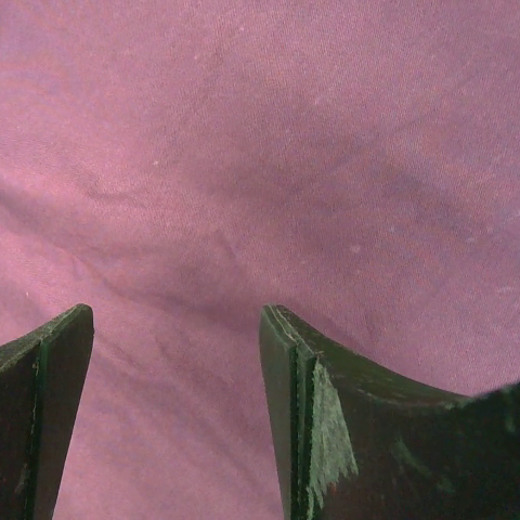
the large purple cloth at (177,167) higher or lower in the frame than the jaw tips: Higher.
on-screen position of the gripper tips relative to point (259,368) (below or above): Above.
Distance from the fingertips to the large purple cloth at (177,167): 3.0 inches.
